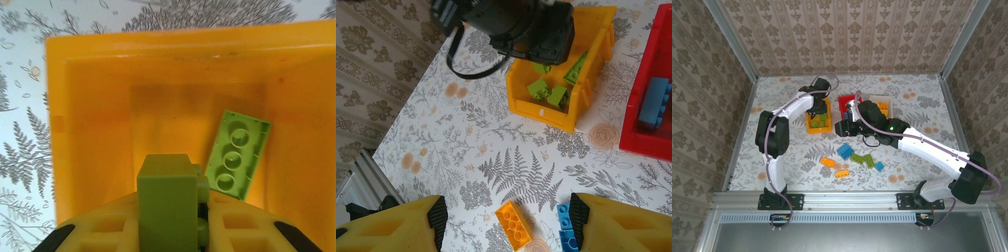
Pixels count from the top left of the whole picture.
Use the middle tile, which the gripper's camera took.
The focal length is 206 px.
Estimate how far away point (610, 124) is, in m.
0.303
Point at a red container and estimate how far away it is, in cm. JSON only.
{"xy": [646, 141], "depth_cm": 23.7}
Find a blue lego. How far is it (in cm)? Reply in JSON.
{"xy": [653, 102], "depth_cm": 25.5}
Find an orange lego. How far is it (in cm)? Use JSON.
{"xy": [514, 225], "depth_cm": 30.6}
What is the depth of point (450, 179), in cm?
41.1
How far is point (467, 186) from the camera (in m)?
0.385
